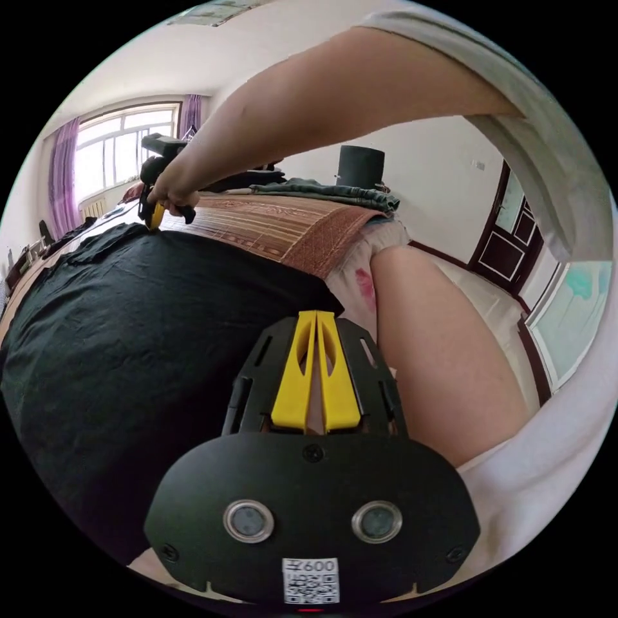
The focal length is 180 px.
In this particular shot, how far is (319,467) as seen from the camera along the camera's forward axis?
44mm

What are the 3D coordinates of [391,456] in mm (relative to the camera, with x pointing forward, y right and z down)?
(45, 25, 45)

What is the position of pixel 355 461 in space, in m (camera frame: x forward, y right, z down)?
(0.045, 0.013, 0.045)

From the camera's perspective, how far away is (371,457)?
0.149 feet

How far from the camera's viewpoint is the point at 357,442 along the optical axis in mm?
50

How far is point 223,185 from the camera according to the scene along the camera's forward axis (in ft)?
2.038

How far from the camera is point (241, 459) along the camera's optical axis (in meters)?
0.043

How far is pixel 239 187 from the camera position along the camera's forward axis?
0.662 m

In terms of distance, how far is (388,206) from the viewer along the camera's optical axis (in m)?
0.543

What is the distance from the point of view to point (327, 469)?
43 millimetres

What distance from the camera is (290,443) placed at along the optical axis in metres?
0.050

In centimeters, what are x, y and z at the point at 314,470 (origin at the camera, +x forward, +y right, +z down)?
(4.3, 0.0, 4.6)
